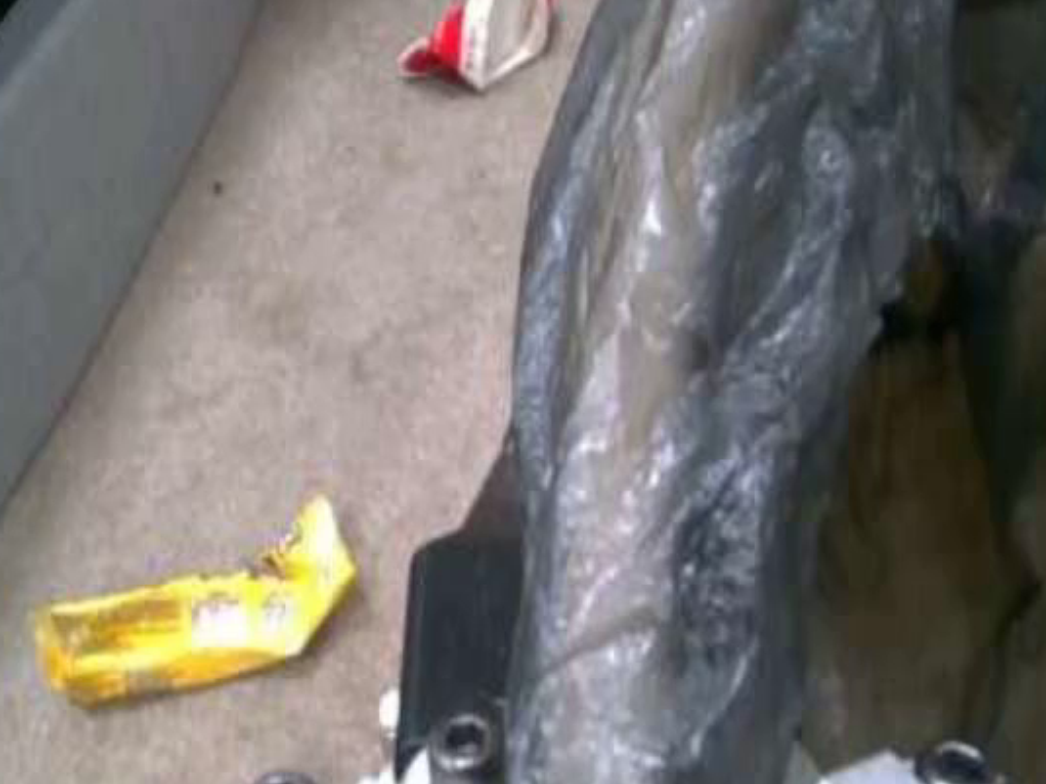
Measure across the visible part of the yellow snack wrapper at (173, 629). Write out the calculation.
Actual size: about 19.0 cm
Endpoints: (45, 681), (354, 558)
Size in pixels = sqrt((354 - 45)^2 + (681 - 558)^2) = 333 px
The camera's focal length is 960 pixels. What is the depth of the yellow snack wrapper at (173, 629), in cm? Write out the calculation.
Distance = focal length * actual size / size in pixels = 960 * 19.0 / 333 = 54.8 cm
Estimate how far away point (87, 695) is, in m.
0.573
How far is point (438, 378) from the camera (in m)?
0.711
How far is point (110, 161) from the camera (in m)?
0.760
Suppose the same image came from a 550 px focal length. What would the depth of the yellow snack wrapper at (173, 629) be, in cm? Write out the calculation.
Distance = focal length * actual size / size in pixels = 550 * 19.0 / 333 = 31.4 cm
